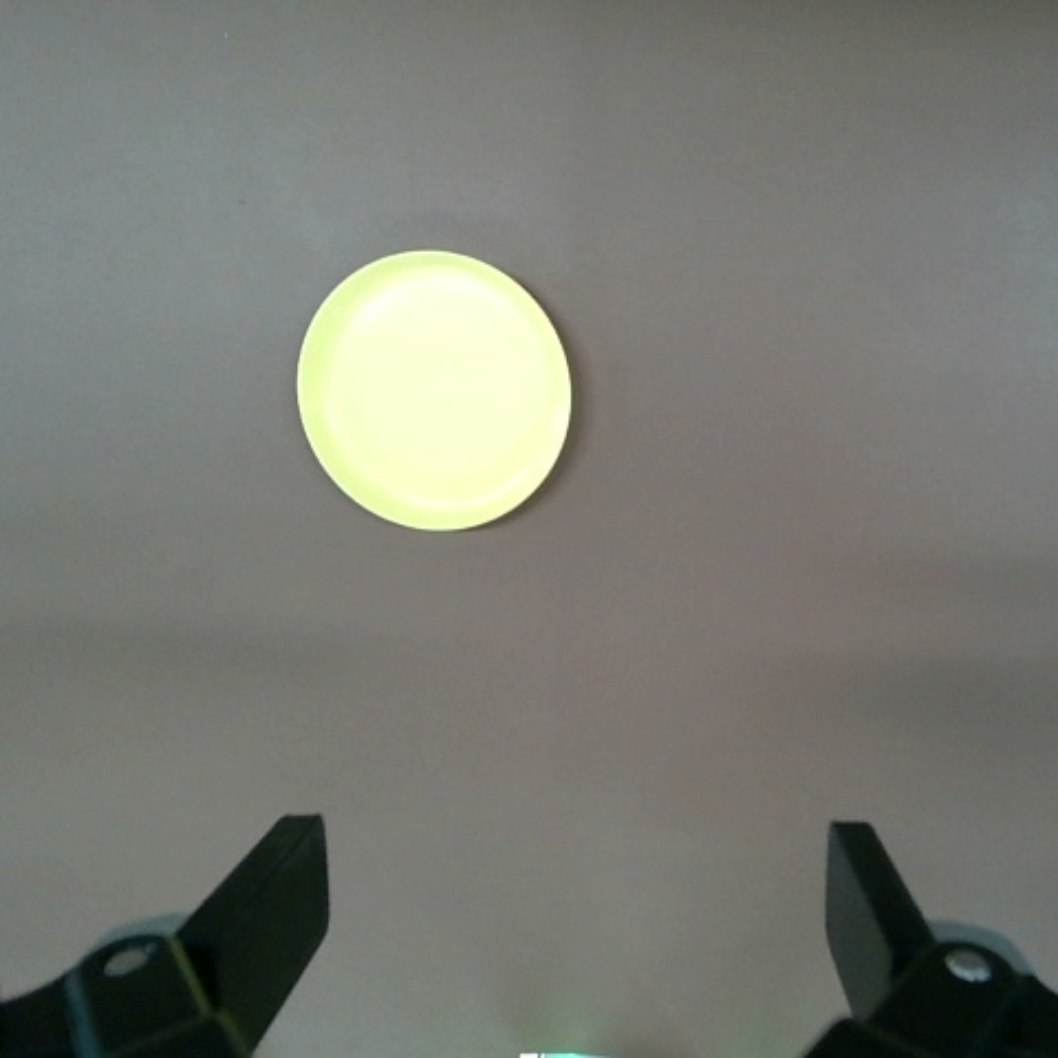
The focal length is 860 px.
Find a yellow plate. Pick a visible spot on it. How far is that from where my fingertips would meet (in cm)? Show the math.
Where the fingertips would meet: at (586, 843), depth: about 16.4 cm
Yellow plate: at (433, 369), depth: about 57.9 cm
Forward = object depth - fingertip depth = 57.9 - 16.4 = 41.5 cm
Right of the fingertips: about -13.1 cm
Down from the fingertips: about -17.1 cm
Straight-line distance = sqrt(forward^2 + right^2 + down^2) = sqrt(41.5^2 + (-13.1)^2 + (-17.1)^2) = 46.8 cm
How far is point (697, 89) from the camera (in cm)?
54.2
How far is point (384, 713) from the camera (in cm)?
63.4
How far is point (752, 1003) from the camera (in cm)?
67.0
